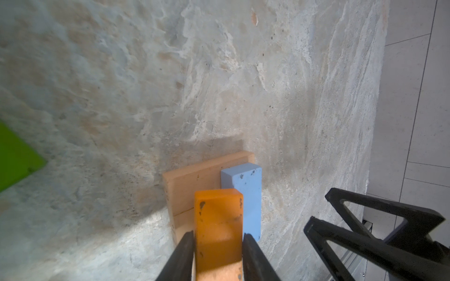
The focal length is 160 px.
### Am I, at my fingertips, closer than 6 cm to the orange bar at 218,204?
Yes.

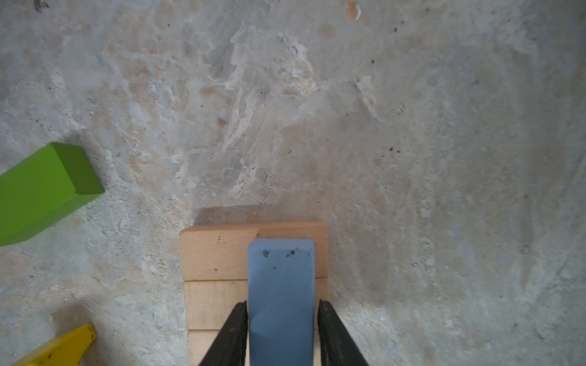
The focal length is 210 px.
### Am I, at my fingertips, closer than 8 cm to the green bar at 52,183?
No.

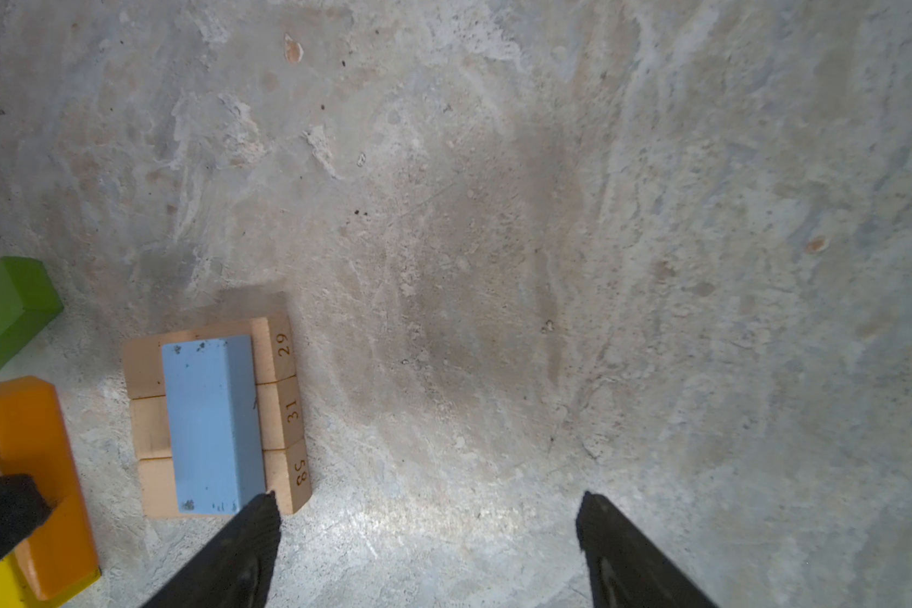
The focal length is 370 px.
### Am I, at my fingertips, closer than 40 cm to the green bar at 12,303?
Yes.

